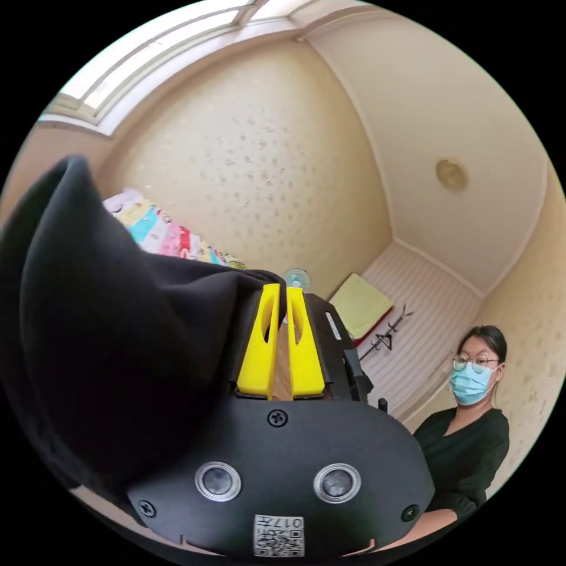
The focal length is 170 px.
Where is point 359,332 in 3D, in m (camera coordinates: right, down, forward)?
(1.352, 0.784, 2.761)

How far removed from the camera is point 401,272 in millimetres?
3009

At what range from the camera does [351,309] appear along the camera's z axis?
9.831 ft

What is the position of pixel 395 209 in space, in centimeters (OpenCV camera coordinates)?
(214.7, -153.3, 258.0)

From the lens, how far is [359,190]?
220.1 centimetres

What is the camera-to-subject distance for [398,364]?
237.1 centimetres

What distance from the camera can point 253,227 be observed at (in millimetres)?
1850

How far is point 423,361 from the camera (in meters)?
2.135

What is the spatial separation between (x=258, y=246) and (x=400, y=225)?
2.983 meters

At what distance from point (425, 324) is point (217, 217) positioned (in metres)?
3.665

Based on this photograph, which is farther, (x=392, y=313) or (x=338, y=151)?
(x=392, y=313)

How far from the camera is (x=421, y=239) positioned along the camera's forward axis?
2.624 metres

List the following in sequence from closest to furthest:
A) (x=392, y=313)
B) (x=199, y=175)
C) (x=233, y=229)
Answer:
(x=199, y=175) → (x=233, y=229) → (x=392, y=313)

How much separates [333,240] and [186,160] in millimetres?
2266

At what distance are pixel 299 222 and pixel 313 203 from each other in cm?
33.1

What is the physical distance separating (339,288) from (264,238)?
1.986 meters

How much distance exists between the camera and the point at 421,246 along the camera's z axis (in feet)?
9.034

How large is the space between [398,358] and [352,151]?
3416 mm

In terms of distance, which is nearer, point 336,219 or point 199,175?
point 199,175

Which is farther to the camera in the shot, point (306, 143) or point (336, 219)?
point (336, 219)

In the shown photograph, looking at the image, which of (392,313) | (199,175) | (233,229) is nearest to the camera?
(199,175)

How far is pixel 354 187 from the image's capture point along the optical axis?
2119 millimetres

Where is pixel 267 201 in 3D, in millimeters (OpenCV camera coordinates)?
(-197, -984, 1744)
